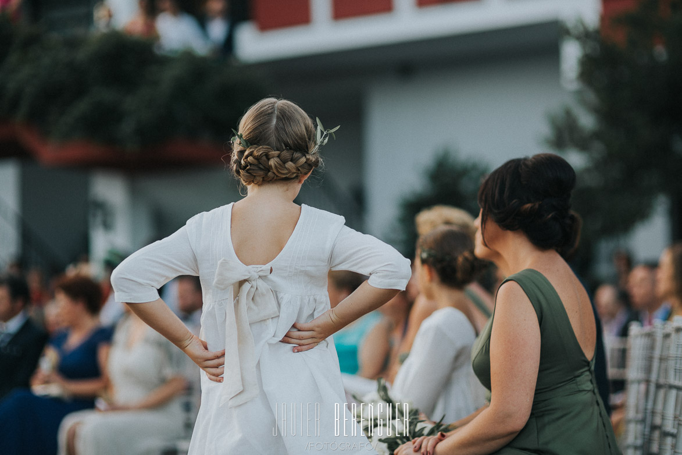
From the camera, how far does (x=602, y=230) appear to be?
872 centimetres

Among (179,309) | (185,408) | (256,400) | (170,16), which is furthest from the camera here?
(170,16)

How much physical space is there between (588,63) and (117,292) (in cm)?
699

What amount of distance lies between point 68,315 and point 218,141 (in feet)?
19.3

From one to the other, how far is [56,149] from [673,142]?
8.67 metres

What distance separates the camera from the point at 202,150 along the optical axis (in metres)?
10.7

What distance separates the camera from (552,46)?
12016 millimetres

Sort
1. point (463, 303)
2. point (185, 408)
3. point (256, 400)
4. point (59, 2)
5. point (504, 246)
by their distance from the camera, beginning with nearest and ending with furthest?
point (256, 400) < point (504, 246) < point (463, 303) < point (185, 408) < point (59, 2)

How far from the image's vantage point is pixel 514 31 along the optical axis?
36.9ft

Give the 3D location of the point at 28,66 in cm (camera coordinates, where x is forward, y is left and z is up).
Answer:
(1055, 484, 250)

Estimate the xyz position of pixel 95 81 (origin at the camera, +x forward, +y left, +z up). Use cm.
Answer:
(1034, 373, 222)

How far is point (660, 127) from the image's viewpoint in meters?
7.59

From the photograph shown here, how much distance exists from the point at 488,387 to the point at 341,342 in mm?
3225

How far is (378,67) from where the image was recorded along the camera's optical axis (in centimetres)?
1338

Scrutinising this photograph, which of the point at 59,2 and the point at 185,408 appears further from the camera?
the point at 59,2

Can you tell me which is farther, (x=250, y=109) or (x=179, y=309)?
(x=179, y=309)

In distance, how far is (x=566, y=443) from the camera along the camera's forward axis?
7.08 ft

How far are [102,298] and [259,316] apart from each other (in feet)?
12.8

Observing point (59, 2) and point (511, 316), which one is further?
point (59, 2)

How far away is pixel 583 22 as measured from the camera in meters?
7.84

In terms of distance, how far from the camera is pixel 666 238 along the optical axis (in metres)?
11.4

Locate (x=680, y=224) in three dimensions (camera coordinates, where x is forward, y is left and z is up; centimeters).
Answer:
(1121, -560, 4)

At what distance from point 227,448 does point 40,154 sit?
10099mm
